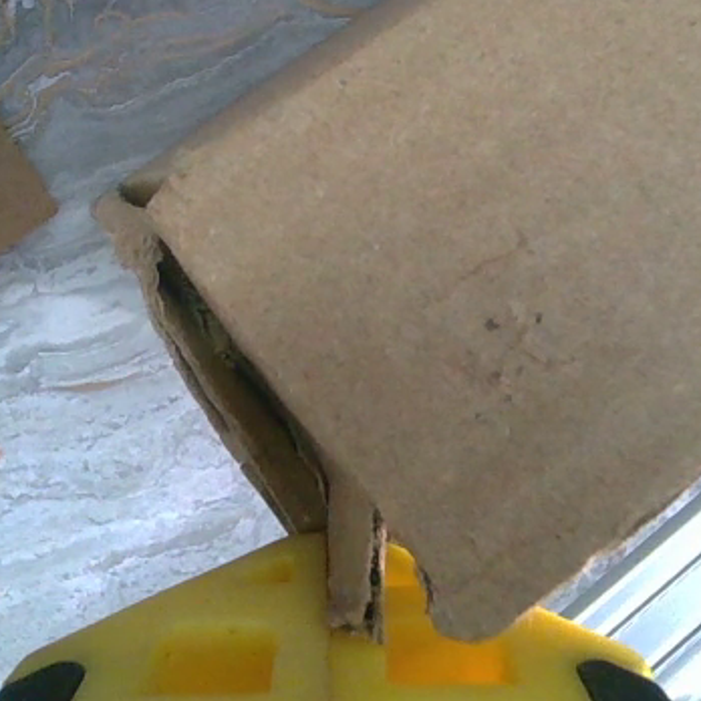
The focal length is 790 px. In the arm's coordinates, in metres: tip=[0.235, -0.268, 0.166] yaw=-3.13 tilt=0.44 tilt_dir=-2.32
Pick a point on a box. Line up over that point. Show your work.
Box: at (508, 260)
Spot straight below the gripper: (170, 337)
Gap right in the image ≈ 0.010 m
Gap up in the image ≈ 0.040 m
Image right, in the arm's axes = (cos(yaw), sin(yaw)) = (cos(-3.13), sin(-3.13)) = (-1.000, -0.012)
Image up, in the arm's axes = (-sin(yaw), cos(yaw)) = (0.012, -1.000)
Move = gap right × image right + gap up × image up = 0.010 × (-1.000, -0.012) + 0.040 × (0.012, -1.000) = (-0.010, -0.040) m
Target = tip + move = (0.235, -0.268) + (-0.010, -0.040) = (0.225, -0.308) m
Length of the move = √((-0.010)² + (-0.040)²) = 0.041 m
Lined up already (within 0.02 m)? 0.041 ≥ 0.02, so no
